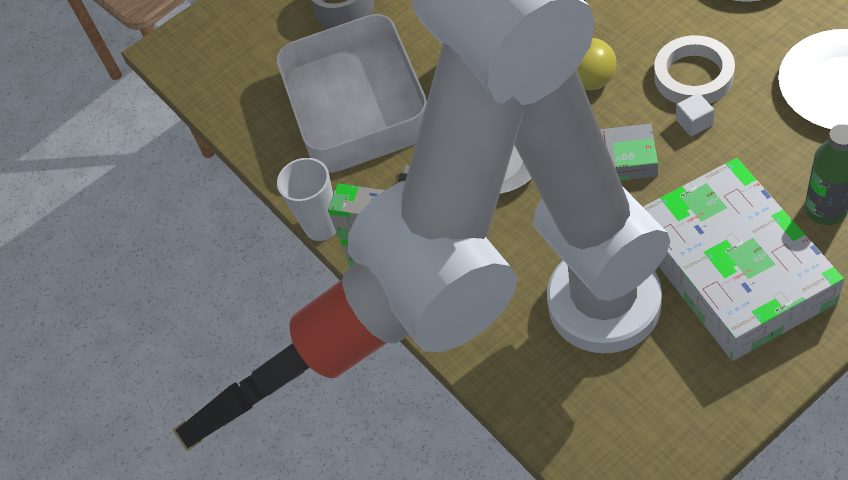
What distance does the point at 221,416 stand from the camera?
1085mm

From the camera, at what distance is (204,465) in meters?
2.32

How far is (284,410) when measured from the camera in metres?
2.36

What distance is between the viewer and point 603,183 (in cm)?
119.6

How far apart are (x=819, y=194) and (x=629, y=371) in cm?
32.2

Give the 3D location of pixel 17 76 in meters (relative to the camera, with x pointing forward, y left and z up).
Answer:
(2.987, 1.024, 0.412)

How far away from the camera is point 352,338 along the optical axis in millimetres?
1058

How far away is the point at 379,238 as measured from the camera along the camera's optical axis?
102.7 cm

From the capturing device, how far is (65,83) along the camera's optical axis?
294.8 cm

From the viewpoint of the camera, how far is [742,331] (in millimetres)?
1373

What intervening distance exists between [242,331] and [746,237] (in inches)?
51.26

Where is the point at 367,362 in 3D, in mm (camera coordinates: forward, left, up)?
(2387, 114, -247)

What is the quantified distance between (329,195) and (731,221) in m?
0.51

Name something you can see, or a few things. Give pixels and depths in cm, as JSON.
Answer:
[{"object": "cube", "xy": [694, 114], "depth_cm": 158.2}, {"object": "box", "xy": [741, 259], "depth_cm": 142.5}]

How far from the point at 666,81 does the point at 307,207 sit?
0.53 metres

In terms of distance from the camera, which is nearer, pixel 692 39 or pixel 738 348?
pixel 738 348

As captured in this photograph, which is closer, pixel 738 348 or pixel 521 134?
pixel 521 134

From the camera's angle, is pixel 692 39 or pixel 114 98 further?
pixel 114 98
